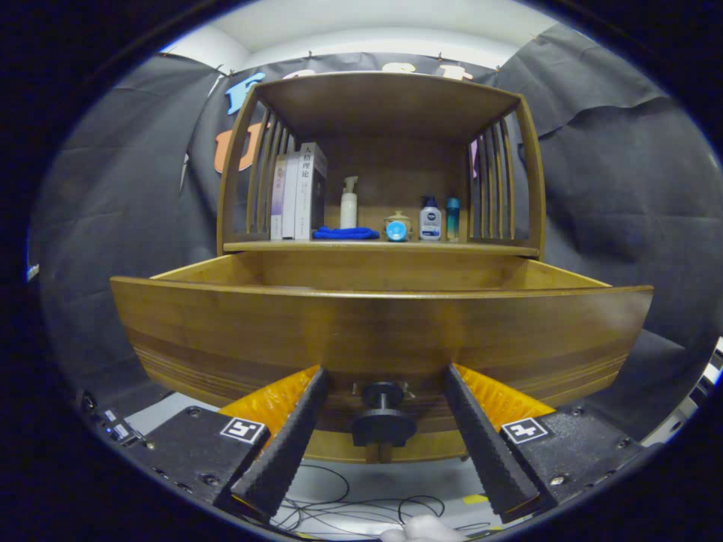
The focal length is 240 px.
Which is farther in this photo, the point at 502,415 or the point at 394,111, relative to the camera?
the point at 394,111

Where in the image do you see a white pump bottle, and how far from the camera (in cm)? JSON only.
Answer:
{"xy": [349, 202], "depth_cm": 63.1}

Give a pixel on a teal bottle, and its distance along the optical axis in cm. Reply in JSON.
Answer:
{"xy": [453, 219], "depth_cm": 64.1}

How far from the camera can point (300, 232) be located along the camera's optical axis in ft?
1.756

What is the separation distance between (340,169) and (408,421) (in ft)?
2.318

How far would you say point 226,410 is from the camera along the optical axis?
0.077m

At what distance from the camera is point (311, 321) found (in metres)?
0.135

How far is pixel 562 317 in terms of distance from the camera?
12.3cm

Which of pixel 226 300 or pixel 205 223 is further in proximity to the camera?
pixel 205 223

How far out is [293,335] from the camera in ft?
0.456

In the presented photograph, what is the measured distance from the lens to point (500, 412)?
75 millimetres

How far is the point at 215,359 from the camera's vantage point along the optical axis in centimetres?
15.1

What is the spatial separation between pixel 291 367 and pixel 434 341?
9.5 cm

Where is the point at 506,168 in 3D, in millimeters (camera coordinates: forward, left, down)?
(396, -295, -252)

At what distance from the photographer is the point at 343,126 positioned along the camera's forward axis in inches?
22.04

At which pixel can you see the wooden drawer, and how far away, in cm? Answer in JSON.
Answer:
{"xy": [383, 324], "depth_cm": 13.2}

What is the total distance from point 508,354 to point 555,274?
207mm

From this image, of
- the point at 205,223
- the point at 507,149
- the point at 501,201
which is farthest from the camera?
the point at 205,223

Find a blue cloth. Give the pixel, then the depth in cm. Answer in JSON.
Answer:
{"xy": [346, 233], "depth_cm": 55.1}

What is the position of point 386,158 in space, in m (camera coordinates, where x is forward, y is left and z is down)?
(0.642, -0.065, -0.382)

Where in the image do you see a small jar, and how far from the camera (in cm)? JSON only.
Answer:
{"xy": [397, 227], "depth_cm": 35.9}

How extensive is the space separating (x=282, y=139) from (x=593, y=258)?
104.9cm

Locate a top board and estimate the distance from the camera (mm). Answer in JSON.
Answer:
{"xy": [383, 102], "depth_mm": 421}
